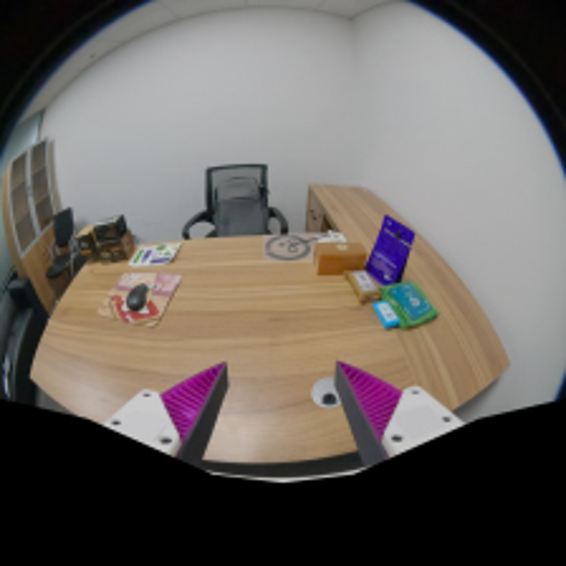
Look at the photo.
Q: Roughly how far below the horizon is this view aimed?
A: 41 deg.
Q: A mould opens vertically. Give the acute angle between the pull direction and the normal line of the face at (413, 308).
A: 8 deg.
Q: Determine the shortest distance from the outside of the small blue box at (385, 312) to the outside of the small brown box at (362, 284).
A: 2.1 centimeters.
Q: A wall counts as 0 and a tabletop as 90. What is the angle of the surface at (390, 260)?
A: 12 deg.
